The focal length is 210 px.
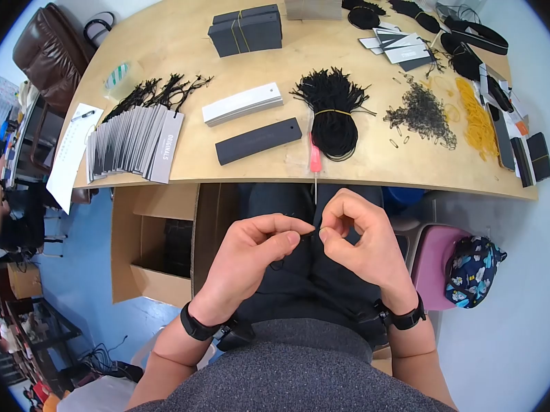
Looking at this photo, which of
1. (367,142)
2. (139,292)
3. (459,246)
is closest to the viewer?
(367,142)

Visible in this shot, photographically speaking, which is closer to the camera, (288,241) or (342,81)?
(288,241)

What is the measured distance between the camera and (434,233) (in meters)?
0.505

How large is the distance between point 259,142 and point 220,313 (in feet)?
0.760

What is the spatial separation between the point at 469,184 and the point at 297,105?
0.339m

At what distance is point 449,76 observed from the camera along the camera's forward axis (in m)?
0.286

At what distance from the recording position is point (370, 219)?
195 mm

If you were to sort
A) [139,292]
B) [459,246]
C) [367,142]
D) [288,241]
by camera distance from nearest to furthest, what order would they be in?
1. [288,241]
2. [367,142]
3. [459,246]
4. [139,292]

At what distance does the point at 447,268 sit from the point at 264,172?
62.0 cm

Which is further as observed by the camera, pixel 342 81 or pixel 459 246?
pixel 459 246

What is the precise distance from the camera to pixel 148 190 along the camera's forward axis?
2.432 feet

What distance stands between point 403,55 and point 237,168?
41.2 cm

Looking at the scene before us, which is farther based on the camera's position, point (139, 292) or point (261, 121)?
point (139, 292)

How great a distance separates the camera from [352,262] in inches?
7.48

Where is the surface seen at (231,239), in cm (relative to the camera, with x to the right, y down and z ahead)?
(-4.6, 3.5, 21.7)

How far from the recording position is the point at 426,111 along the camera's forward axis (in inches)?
11.21

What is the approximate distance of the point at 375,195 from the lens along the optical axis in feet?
1.283

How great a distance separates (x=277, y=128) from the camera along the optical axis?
289mm

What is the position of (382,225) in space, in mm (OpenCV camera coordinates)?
(107, 19, 191)

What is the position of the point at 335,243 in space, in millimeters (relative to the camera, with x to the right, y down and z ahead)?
(57, 35, 194)

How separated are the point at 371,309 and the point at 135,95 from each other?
598 millimetres

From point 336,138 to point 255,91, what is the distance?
144mm

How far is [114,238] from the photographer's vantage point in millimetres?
581
